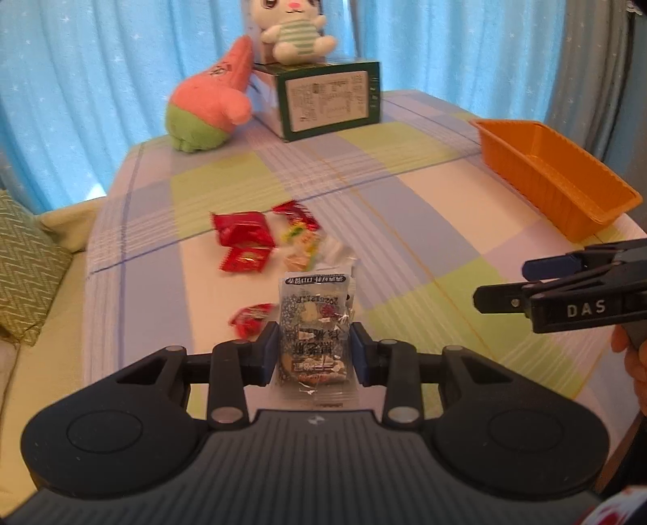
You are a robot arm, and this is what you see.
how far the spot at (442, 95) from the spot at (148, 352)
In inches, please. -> roughly 40 in
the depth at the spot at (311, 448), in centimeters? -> It's about 5 cm away.
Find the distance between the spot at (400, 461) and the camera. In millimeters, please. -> Approximately 45 mm.
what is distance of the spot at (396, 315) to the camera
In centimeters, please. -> 25 cm from the camera.
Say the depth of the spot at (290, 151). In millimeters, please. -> 473 mm, roughly.
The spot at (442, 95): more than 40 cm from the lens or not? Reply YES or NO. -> YES
